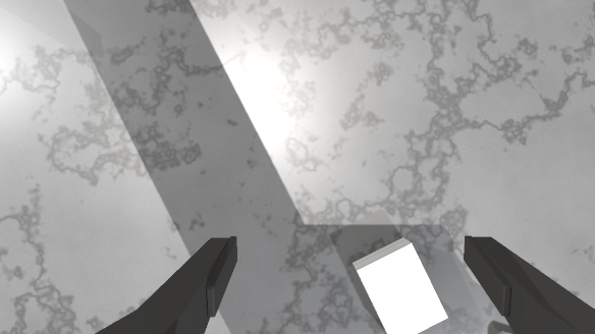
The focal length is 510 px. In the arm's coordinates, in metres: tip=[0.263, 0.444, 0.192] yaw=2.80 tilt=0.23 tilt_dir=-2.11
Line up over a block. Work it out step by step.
Block: pixel (399, 290)
Spot straight below the gripper: (331, 218)
Gap right in the picture ≈ 0.032 m
Gap up in the picture ≈ -0.032 m
Picture right, in the arm's axes = (cos(yaw), sin(yaw)) = (cos(2.80), sin(2.80)) = (-0.942, 0.335)
Picture up, in the arm's axes = (-sin(yaw), cos(yaw)) = (-0.335, -0.942)
Move = gap right * picture right + gap up * picture up = 0.032 * (-0.942, 0.335) + (-0.032) * (-0.335, -0.942) = (-0.019, 0.041) m
New position = tip + move = (0.263, 0.444) + (-0.019, 0.041) = (0.244, 0.485) m
Distance to move = sqrt((-0.019)^2 + 0.041^2) = 0.045 m
Lined up to begin with (within 0.02 m)? 0.045 >= 0.02, so no
